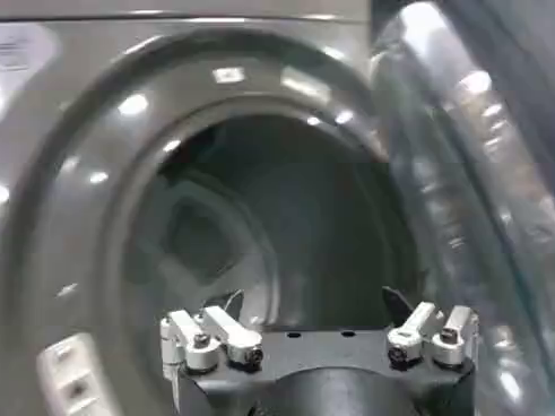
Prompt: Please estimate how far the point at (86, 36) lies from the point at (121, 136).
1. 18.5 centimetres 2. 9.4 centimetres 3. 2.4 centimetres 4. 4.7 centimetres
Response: 2. 9.4 centimetres

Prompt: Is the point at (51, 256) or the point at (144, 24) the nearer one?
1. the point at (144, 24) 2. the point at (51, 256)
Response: 2. the point at (51, 256)

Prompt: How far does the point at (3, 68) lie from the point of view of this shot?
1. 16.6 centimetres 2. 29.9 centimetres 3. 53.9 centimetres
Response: 2. 29.9 centimetres

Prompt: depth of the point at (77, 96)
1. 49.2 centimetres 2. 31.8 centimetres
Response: 2. 31.8 centimetres

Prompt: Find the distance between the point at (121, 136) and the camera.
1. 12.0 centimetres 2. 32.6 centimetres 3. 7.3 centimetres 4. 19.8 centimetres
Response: 2. 32.6 centimetres

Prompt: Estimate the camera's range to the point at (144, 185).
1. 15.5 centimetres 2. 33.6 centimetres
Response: 2. 33.6 centimetres

